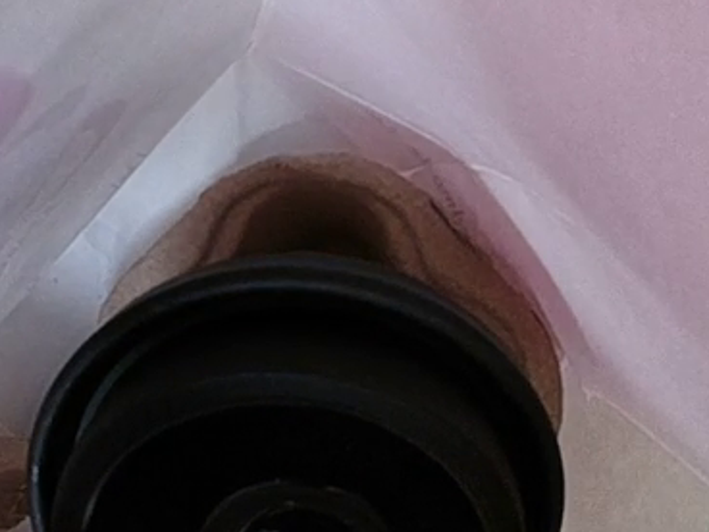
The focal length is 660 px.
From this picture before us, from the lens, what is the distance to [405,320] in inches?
3.70

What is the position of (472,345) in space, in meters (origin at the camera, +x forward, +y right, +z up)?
(0.095, 0.018, -0.012)

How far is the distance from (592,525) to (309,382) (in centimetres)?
16.7

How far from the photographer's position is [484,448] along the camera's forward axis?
86mm

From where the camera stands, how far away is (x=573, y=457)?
0.20 m

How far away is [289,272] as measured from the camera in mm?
92

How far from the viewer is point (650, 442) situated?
203mm

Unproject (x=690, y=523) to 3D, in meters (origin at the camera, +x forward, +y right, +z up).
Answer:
(0.205, 0.123, -0.093)

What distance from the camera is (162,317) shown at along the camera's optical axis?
9.0 cm

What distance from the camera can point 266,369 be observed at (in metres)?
0.08

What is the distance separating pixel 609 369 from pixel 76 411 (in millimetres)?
163

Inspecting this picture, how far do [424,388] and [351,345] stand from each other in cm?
1.2

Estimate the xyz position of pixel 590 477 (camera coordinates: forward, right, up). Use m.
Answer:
(0.203, 0.080, -0.070)

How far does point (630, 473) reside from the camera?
0.667ft

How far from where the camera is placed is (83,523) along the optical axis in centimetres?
8.2
